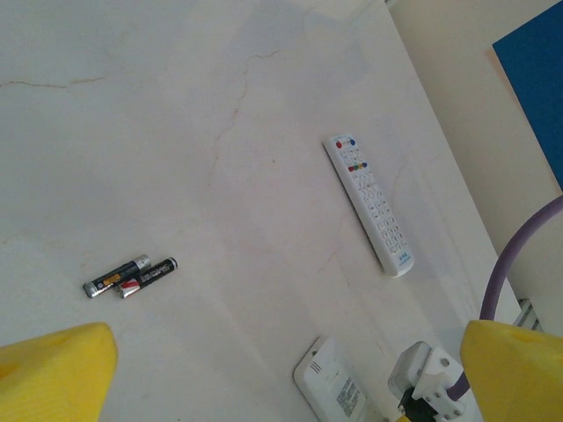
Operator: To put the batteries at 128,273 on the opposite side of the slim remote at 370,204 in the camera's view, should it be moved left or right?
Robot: right
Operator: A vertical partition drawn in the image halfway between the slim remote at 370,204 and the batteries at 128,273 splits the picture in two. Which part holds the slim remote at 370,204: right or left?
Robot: right
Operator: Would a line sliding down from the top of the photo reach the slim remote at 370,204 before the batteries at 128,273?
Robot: yes
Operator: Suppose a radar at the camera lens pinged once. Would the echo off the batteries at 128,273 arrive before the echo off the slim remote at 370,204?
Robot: yes
